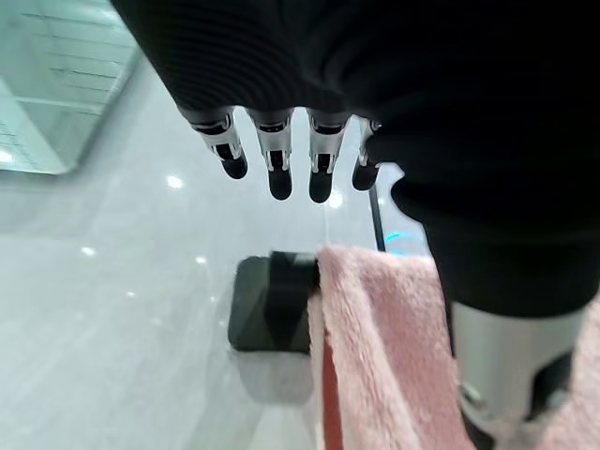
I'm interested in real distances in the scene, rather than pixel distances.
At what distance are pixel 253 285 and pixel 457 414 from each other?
0.150 m

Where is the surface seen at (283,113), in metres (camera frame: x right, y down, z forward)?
(-0.008, -0.048, 0.111)

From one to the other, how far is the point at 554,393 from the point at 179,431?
0.623ft

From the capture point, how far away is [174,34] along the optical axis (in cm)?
6.7

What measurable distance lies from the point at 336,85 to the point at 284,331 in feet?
0.585

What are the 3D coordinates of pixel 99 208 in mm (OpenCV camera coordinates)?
(-177, -28, 255)

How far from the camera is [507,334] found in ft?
0.213

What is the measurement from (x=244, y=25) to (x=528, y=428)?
0.378 feet

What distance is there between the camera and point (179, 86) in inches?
3.41

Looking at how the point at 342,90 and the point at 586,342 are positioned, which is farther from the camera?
the point at 586,342

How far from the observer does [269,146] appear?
155mm

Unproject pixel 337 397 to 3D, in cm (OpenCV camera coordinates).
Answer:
(1.5, 7.7, 14.6)

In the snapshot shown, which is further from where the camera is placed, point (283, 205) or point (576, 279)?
point (283, 205)

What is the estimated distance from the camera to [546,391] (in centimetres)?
6.8

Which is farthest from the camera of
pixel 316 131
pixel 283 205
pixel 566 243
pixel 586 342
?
pixel 283 205

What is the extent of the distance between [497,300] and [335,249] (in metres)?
0.113

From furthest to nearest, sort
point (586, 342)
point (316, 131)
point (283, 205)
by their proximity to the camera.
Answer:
point (283, 205), point (586, 342), point (316, 131)

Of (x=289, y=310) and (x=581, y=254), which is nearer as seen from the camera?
(x=581, y=254)

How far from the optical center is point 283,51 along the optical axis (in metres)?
0.067

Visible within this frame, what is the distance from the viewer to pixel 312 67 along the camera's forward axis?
6.2 centimetres

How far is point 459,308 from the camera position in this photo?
2.80 inches

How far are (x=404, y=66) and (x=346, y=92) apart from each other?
0.050 ft

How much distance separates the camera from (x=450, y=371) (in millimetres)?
160
